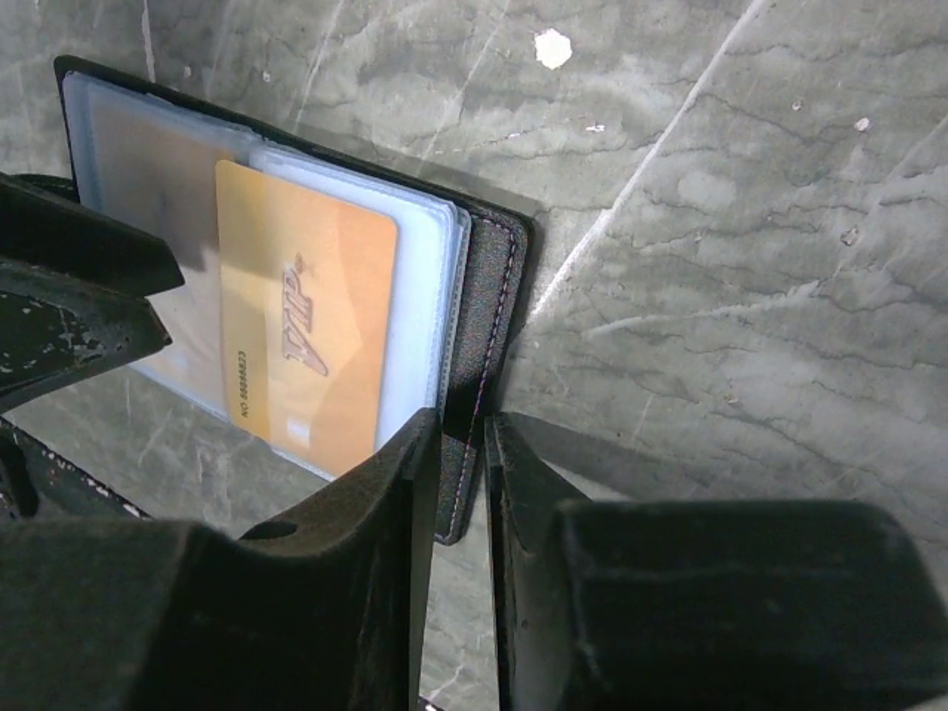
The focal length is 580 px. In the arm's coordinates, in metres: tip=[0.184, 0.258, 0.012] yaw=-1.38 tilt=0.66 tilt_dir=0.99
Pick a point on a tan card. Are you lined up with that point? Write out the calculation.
Tan card: at (307, 258)
Where the gripper would land if it went straight down: (473, 417)
Error right in the image ≈ -0.042 m
Error up in the image ≈ 0.039 m
Image right, in the arm's axes = (cos(yaw), sin(yaw)) = (cos(-1.38), sin(-1.38)) = (0.190, -0.982)
Image up, in the arm's axes = (-sin(yaw), cos(yaw)) = (0.982, 0.190)
Move = error right * image right + error up * image up = -0.042 * (0.190, -0.982) + 0.039 * (0.982, 0.190) = (0.030, 0.049) m
New position = tip + move = (0.184, 0.258) + (0.030, 0.049) = (0.214, 0.307) m
Distance to move = sqrt(0.030^2 + 0.049^2) = 0.057 m
Lined up (within 0.02 m)? 0.057 >= 0.02, so no
